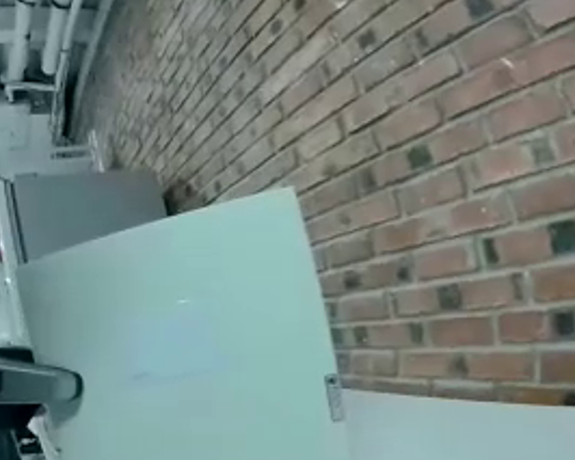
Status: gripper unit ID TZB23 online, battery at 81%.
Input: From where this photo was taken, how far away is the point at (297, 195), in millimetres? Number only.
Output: 788
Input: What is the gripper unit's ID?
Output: TZB23
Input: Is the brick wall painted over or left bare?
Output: The brick wall is left bare, with its reddish bricks and mortar showing.
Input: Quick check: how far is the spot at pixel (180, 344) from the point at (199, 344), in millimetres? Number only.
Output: 15
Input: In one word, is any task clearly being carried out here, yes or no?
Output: No
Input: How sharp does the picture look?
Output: Somewhat soft and blurry
